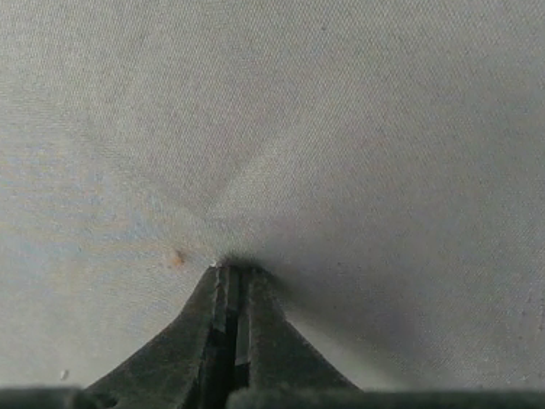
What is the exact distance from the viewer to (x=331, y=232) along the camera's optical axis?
13.7cm

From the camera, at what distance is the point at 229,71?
11.6 centimetres

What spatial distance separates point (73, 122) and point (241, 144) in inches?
1.52

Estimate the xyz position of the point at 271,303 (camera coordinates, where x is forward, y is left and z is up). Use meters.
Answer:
(0.116, 0.000, -0.018)

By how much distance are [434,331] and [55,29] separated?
4.14 inches

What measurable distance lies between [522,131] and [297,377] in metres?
0.064

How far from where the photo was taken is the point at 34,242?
162 mm

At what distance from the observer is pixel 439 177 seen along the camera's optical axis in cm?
12.3

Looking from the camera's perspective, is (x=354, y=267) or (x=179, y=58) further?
(x=354, y=267)

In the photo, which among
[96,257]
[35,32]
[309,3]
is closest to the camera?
[309,3]

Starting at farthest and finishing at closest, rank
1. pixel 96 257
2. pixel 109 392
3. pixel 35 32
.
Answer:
pixel 96 257 → pixel 35 32 → pixel 109 392

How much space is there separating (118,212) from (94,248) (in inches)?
0.62

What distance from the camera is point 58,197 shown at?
0.149 meters

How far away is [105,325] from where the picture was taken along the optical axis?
0.171 m

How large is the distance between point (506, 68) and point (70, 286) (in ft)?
0.392

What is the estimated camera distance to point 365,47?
10.8cm

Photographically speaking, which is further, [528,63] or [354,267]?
[354,267]

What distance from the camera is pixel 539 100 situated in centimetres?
11.0

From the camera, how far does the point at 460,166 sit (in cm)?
12.1

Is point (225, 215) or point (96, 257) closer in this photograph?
point (225, 215)

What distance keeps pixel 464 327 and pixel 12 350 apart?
136mm

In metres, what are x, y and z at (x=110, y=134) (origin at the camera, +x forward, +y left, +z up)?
(0.133, 0.034, 0.015)

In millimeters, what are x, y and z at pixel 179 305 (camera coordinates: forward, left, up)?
(158, 24, -25)
